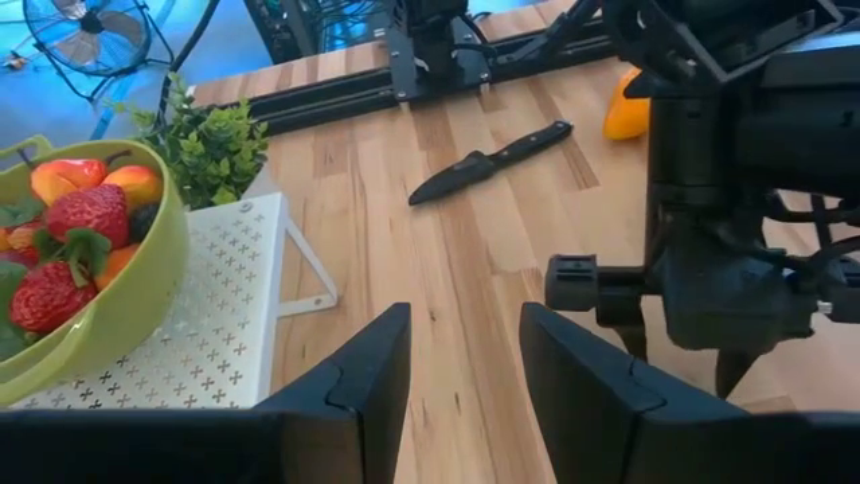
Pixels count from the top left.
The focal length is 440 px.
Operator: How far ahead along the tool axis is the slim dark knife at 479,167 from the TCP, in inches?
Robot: 14.6 in
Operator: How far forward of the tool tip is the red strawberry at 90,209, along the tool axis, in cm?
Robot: 9.6 cm
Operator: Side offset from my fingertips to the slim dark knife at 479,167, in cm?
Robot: Right by 3.8 cm
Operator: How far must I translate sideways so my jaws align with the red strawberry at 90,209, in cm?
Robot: Left by 16.9 cm
